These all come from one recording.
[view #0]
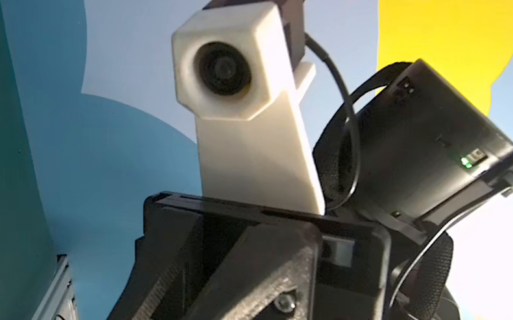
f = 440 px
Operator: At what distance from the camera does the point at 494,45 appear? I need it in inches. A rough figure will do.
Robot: Approx. 27 inches
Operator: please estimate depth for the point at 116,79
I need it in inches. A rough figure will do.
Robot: Approx. 23 inches
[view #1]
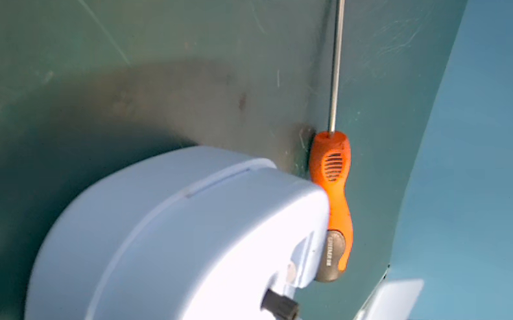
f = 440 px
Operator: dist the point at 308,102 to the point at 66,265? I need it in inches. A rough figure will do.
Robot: Approx. 6 inches
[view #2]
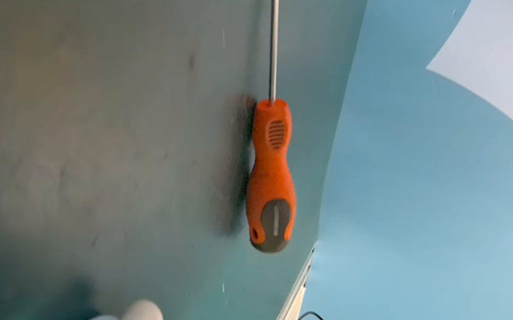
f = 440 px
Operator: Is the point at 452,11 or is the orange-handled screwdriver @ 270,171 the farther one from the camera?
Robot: The point at 452,11
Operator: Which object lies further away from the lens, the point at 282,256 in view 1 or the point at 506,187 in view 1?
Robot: The point at 506,187 in view 1
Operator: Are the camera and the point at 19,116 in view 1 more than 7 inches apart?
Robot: No
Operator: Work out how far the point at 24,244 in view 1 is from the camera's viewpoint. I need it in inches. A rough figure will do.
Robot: Approx. 3 inches
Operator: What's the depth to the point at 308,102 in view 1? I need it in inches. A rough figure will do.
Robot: Approx. 8 inches
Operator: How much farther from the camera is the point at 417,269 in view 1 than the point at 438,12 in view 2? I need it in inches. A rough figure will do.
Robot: 4 inches
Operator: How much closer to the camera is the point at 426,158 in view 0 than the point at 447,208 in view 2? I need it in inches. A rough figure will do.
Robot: 15 inches
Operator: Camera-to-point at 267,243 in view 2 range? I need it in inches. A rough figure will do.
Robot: Approx. 10 inches
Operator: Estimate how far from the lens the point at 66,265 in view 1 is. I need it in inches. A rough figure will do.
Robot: Approx. 3 inches
